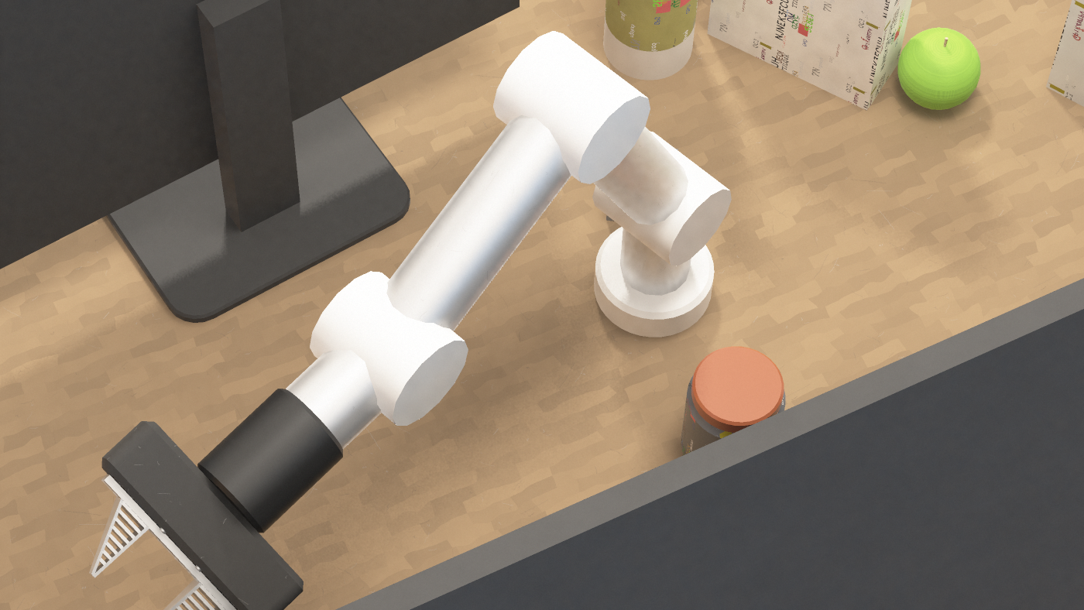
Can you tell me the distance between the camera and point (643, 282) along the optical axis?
212.5cm

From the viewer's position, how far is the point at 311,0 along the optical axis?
205.1cm

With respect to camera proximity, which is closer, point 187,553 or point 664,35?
point 187,553

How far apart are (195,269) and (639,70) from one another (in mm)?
411

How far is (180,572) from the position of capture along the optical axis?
204.0 cm

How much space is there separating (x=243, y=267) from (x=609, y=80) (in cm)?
48.0

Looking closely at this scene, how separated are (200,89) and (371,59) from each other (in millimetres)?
163

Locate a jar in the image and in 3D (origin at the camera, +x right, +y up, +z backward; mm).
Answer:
(730, 395), at (140, -68, -2019)

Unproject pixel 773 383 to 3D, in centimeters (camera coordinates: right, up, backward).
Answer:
(17.3, -5.9, -202.6)

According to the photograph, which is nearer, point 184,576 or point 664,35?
point 184,576

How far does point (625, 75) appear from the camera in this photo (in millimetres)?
2291

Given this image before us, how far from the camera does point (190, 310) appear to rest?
84.63 inches

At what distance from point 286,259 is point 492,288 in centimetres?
16.7

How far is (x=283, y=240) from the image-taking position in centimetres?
218.6

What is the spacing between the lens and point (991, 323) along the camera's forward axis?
1.760 meters

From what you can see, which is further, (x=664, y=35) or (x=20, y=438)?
(x=664, y=35)

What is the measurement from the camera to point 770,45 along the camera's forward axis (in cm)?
227.9

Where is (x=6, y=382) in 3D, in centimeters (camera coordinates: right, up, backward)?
(-41.8, -6.1, -212.3)
